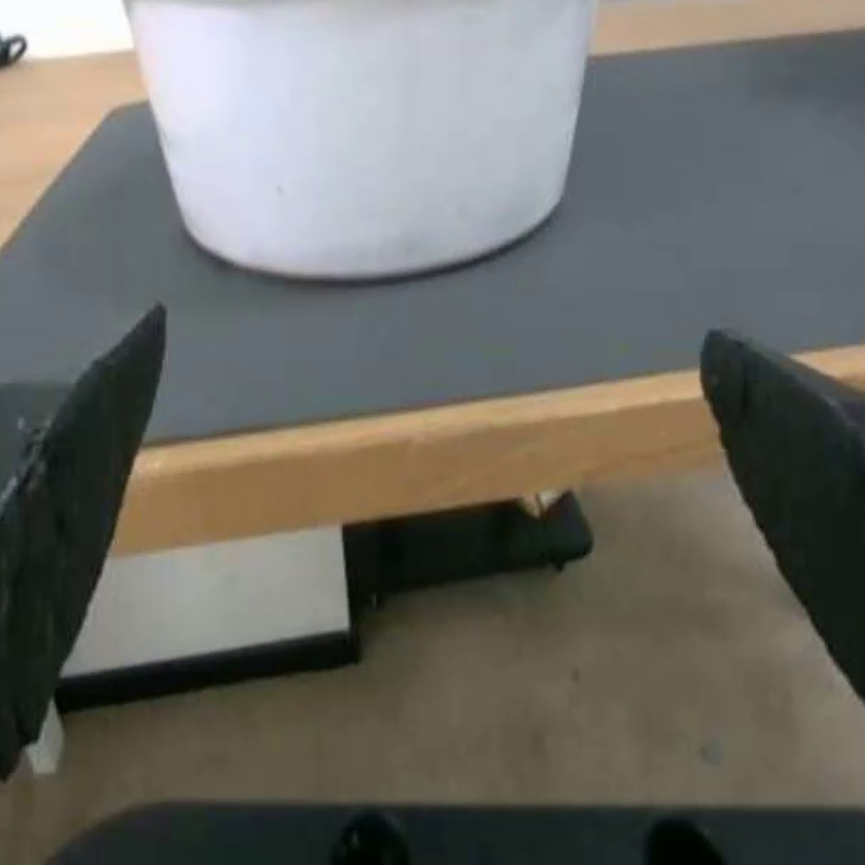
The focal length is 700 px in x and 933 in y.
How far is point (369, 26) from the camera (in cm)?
23.7
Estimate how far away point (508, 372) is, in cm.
24.1
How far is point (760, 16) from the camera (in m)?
0.687
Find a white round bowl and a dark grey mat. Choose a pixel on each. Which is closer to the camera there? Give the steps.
White round bowl: at (365, 92), depth ~ 24.9 cm
Dark grey mat: at (781, 178), depth ~ 35.1 cm
Compare the depths: 24.9 < 35.1
Closer: white round bowl
